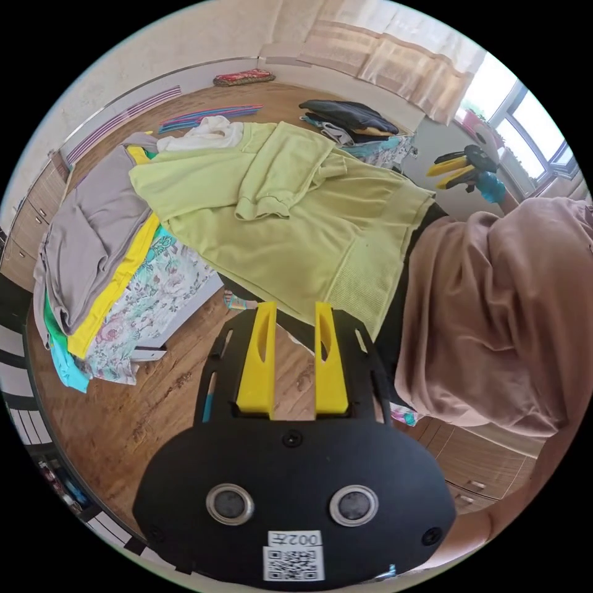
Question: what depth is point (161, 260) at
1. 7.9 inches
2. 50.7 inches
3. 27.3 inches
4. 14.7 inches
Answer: 4

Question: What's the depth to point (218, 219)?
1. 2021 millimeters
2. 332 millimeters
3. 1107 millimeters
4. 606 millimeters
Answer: 2

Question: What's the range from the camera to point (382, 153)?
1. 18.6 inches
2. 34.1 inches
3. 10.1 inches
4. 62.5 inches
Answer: 2

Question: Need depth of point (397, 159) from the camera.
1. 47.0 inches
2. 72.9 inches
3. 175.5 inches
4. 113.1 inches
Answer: 1

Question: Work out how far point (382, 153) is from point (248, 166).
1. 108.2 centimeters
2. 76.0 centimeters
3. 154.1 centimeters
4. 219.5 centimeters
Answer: 1

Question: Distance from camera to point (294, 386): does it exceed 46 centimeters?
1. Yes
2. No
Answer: 1

